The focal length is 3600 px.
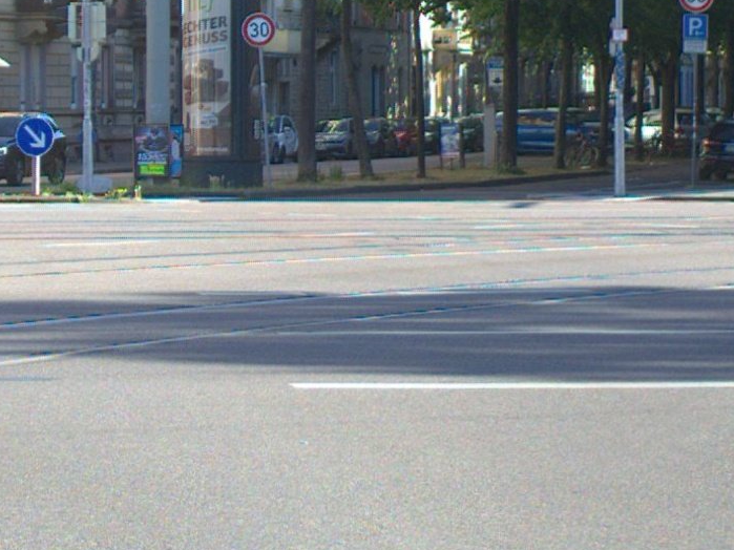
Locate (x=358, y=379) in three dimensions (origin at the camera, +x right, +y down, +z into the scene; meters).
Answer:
(-0.04, 0.50, 17.45)

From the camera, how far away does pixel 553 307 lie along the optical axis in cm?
2265

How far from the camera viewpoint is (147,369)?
17695mm

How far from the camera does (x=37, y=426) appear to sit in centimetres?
1495

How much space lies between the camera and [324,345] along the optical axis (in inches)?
769

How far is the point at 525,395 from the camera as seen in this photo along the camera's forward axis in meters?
16.9

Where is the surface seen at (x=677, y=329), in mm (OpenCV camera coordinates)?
(1784, 306, 20893)

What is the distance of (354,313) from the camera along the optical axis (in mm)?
21975

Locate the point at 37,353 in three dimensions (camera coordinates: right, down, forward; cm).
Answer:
(-173, 41, 1883)

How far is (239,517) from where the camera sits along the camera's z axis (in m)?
12.1

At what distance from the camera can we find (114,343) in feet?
63.7

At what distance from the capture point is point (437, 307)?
22.6m
